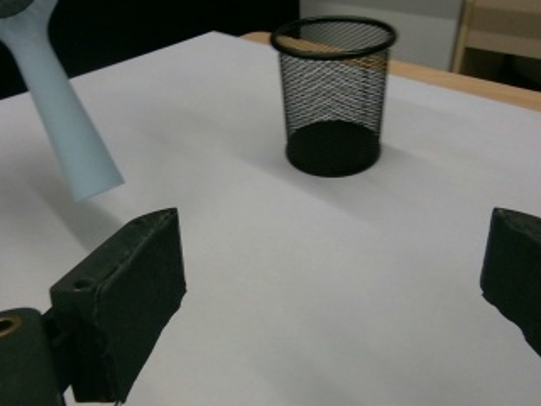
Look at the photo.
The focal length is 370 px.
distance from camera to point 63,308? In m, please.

0.064

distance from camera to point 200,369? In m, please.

0.185

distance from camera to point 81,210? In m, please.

0.296

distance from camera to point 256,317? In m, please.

0.204

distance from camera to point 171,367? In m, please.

0.188

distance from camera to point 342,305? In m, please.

0.202

